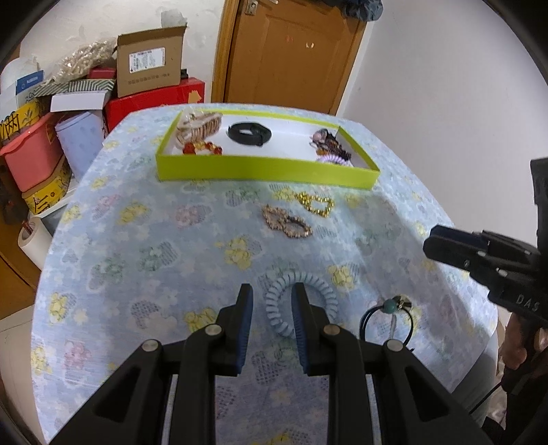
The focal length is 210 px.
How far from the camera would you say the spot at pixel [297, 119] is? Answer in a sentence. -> The spot at pixel [297, 119] sits about 322 mm away.
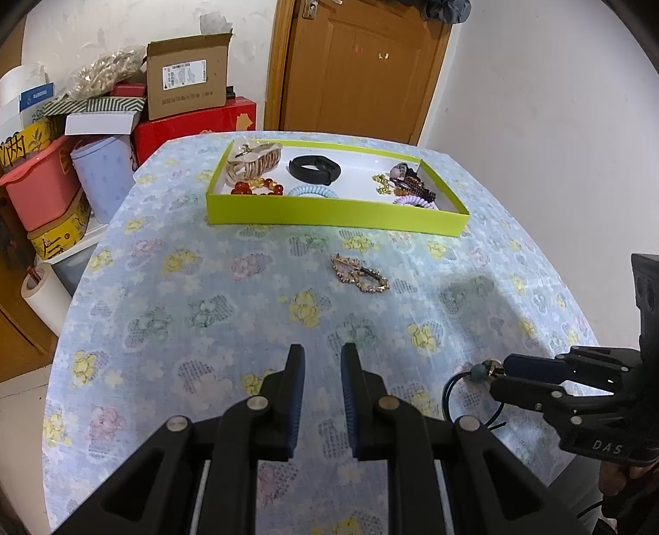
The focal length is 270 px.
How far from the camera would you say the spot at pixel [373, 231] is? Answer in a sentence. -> The spot at pixel [373, 231] sits about 265 mm away.
